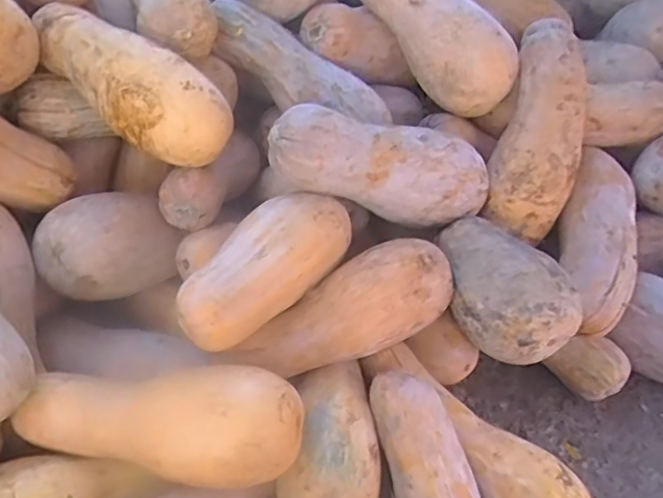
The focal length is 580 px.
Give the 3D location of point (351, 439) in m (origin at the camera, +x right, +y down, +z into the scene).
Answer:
(0.026, 0.249, 0.756)

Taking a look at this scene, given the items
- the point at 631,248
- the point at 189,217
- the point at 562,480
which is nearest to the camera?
the point at 562,480

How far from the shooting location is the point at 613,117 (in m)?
1.080

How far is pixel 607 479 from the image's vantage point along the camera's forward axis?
91.0 cm

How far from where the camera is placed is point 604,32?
5.388 feet

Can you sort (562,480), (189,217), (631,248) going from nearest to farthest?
(562,480) < (189,217) < (631,248)

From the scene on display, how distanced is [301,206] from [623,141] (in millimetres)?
677

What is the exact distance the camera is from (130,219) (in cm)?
86.2

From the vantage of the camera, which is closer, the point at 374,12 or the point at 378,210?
the point at 378,210

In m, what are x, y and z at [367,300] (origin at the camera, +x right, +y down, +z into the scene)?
(0.048, 0.070, 0.792)

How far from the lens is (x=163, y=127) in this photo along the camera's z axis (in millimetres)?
805

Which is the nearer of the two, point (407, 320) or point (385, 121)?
point (407, 320)

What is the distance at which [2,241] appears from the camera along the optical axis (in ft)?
2.542

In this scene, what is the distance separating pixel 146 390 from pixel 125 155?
50.6 cm

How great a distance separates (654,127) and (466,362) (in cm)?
60.6

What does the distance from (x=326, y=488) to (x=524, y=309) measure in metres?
0.366

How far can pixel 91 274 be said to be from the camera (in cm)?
81.5

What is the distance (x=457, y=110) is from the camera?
1046 millimetres

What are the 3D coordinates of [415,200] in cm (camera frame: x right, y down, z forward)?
(13.3, -7.6, 92.2)

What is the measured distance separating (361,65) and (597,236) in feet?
1.713

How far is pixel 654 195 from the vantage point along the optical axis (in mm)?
1101

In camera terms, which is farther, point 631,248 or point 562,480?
point 631,248

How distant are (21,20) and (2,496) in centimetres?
62.0
